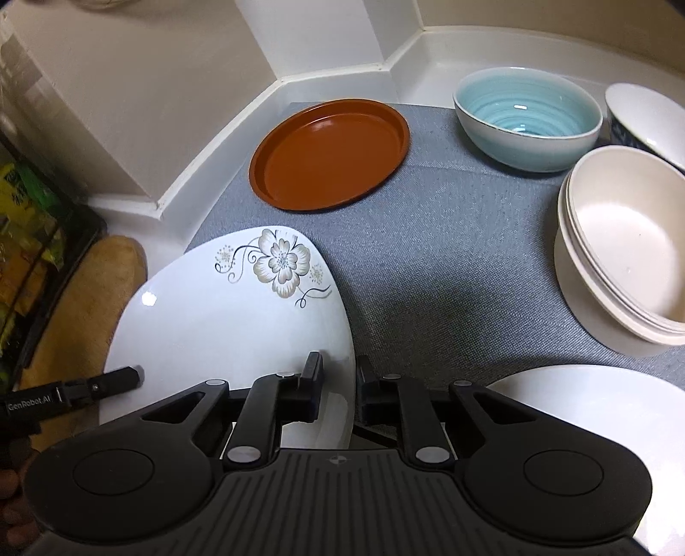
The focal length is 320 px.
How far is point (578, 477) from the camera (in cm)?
4.1
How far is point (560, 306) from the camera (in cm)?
15.1
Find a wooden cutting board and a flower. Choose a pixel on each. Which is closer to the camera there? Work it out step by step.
Wooden cutting board: at (72, 348), depth ≈ 28.4 cm
Flower: at (281, 265), depth ≈ 19.2 cm
Depths: 19.2 < 28.4
Closer to the camera: flower
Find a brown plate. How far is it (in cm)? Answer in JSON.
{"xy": [334, 151], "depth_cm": 27.9}
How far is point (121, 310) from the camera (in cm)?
27.5
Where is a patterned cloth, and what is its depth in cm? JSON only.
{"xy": [441, 263], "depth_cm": 19.3}
